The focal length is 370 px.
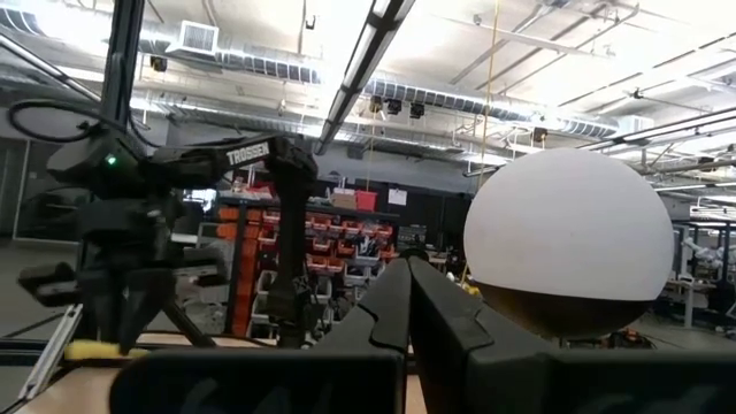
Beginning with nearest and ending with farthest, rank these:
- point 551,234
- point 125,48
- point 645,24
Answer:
point 551,234, point 125,48, point 645,24

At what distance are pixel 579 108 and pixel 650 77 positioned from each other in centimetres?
79.9

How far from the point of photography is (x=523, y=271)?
33.5 centimetres

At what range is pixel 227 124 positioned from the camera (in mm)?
4649

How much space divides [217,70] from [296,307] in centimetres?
398.1

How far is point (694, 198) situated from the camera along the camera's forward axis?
4541 mm

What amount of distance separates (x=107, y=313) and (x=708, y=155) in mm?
5931

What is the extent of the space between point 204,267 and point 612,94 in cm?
477.7

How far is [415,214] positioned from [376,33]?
2.573 meters

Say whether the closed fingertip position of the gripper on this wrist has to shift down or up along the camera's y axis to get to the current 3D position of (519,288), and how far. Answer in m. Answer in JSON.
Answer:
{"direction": "down", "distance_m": 0.054}

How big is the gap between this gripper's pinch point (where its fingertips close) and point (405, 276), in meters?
0.020

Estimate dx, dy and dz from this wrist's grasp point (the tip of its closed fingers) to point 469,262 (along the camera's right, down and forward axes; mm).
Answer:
(96, 39, 287)

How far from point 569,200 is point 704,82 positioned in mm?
4556

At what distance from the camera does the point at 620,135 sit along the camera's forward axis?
14.300 ft

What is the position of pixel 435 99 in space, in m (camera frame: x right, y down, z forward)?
(0.724, -1.205, 4.102)

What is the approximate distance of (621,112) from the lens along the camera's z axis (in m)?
4.330

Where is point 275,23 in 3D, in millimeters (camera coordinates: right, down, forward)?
(-864, -1695, 3387)

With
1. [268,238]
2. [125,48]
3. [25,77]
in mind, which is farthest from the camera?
[25,77]

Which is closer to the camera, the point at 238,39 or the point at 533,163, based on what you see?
the point at 533,163

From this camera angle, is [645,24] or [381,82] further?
[381,82]

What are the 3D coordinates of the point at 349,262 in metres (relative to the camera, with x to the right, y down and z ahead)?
(-0.126, 0.330, 2.272)

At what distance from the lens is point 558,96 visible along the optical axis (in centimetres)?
420.7

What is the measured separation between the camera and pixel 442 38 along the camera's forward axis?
339.5 centimetres

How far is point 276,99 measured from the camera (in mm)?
4530

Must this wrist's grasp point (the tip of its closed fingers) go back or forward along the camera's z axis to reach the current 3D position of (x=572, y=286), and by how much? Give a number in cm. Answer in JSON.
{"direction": "forward", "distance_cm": 20.8}

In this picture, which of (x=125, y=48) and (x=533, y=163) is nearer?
(x=533, y=163)

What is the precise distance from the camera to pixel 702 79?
349.8cm
